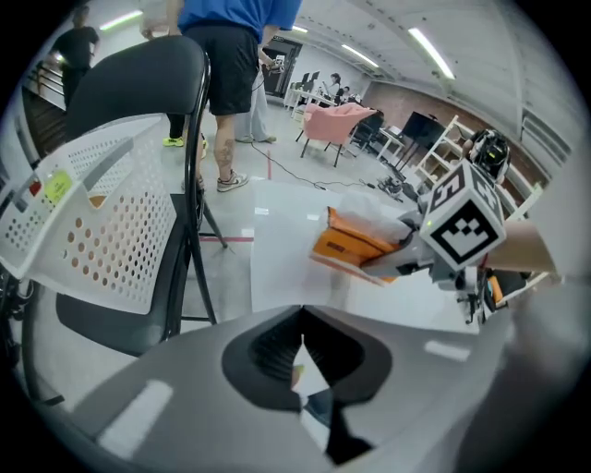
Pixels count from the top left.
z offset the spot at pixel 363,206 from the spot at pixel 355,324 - 136 mm
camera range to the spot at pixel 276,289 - 231 mm
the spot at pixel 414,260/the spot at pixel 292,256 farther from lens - The spot at pixel 292,256
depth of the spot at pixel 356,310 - 254 mm
